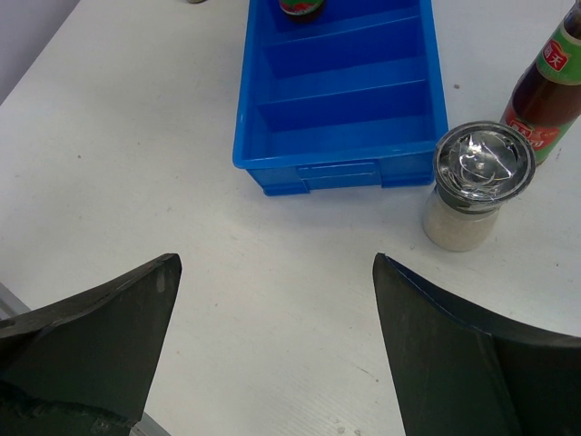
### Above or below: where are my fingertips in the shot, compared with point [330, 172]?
below

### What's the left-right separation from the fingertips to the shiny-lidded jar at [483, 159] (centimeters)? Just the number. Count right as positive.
13.4

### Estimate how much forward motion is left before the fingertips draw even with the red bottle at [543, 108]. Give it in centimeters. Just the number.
15.8

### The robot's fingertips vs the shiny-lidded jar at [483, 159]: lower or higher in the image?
lower

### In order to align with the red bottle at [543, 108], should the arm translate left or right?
right

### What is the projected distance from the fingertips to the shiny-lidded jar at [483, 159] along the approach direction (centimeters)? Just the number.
10.1

